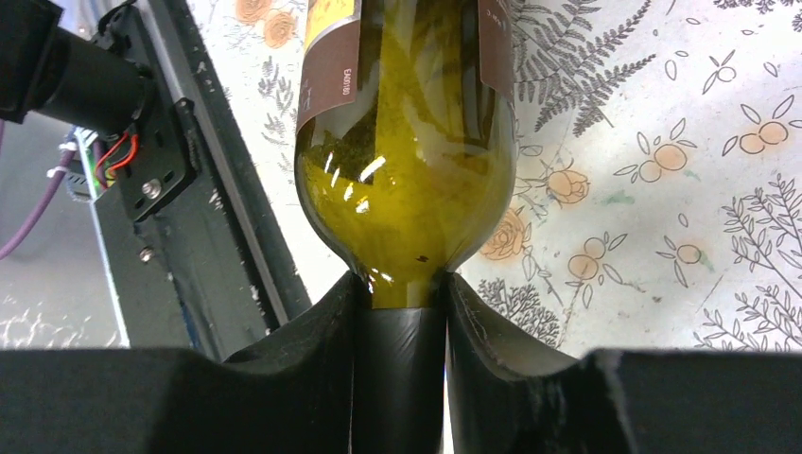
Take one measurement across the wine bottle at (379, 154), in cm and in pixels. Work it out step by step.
Actual span ≈ 6.6 cm
Edge pixels: (296, 154), (514, 154)
Apparent span = 514 − 296 = 218 px
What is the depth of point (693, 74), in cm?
18.1
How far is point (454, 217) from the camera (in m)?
0.115
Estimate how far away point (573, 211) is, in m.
0.193
